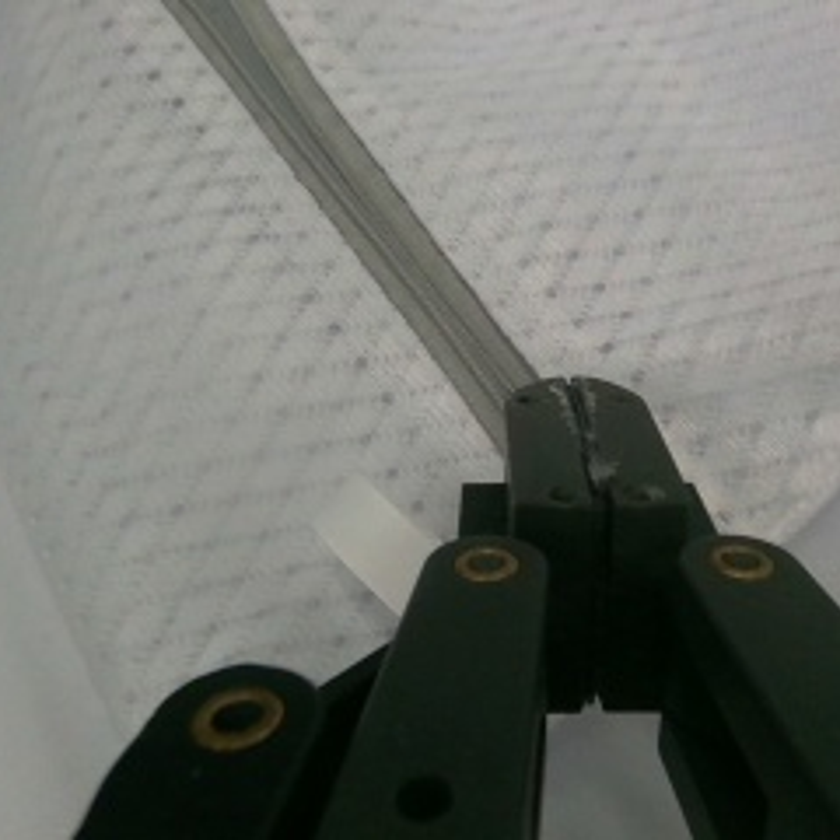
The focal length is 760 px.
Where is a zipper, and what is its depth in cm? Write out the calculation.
Location: (344, 194)
Opposite edges: (332, 224), (391, 179)
Span in the image = √((391 − 332)² + (224 − 179)²) = 74 px
Physical span ≈ 1.3 cm
Depth = focal length × physical span / span in the image = 760 × 1.3 / 74 = 13.4 cm
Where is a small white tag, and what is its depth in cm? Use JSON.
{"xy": [369, 533], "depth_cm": 9.3}
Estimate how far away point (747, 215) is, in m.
0.125
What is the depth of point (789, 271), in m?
0.121
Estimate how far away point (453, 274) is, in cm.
12.6
